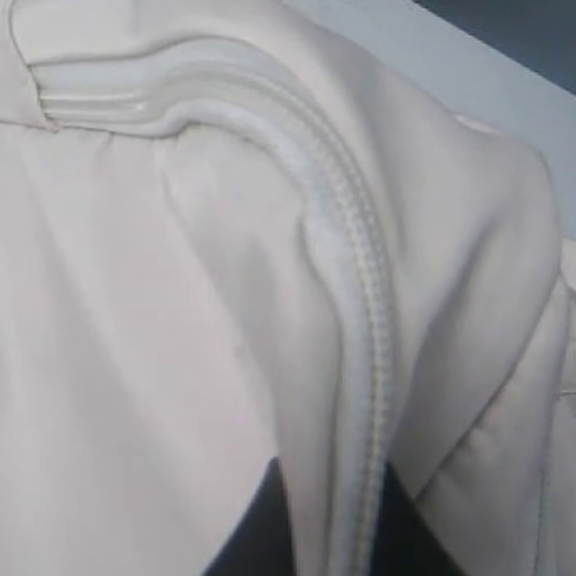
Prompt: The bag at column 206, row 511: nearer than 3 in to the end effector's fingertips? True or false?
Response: False.

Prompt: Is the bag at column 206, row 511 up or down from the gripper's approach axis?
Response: Down.

